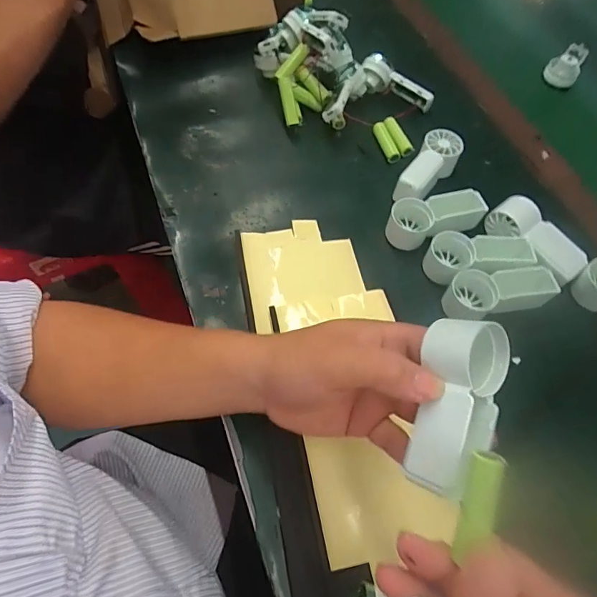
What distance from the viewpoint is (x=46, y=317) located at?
317 millimetres

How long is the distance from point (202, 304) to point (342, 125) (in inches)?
10.40

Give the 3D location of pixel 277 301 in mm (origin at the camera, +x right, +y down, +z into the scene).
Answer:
(-18, 2, 389)

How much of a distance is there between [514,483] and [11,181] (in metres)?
0.66

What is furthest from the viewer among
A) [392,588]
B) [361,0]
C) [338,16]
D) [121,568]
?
[361,0]

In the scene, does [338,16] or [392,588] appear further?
[338,16]

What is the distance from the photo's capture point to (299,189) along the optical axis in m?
0.47

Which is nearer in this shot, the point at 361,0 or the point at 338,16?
the point at 338,16

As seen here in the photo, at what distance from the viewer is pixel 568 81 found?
573 millimetres

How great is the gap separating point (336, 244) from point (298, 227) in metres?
0.04

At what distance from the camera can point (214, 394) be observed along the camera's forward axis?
29.2 cm

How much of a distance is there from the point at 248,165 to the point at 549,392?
36.7 cm

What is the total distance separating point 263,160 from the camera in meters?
0.47

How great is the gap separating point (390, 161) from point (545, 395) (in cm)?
27.9

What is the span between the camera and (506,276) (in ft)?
1.24

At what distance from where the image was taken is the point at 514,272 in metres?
0.38

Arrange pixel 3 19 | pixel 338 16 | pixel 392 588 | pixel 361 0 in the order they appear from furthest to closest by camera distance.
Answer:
pixel 361 0 > pixel 338 16 > pixel 3 19 > pixel 392 588

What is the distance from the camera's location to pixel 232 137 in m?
0.48

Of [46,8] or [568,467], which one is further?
[46,8]

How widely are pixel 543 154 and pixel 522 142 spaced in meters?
0.03

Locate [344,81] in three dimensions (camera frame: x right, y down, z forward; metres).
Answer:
(0.052, -0.247, 0.499)

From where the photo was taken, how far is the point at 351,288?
397mm

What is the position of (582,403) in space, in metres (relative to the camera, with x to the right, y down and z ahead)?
(0.250, 0.093, 0.387)
